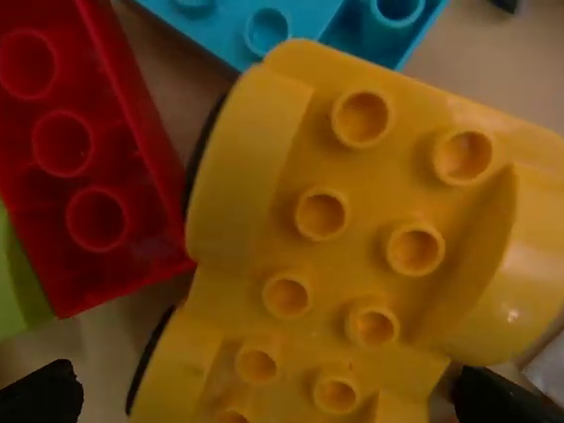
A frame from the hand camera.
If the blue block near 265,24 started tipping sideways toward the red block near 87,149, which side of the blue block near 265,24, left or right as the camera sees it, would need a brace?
left
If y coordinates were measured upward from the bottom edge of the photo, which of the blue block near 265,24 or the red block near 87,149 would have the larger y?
the blue block
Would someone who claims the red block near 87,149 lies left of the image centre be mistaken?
no
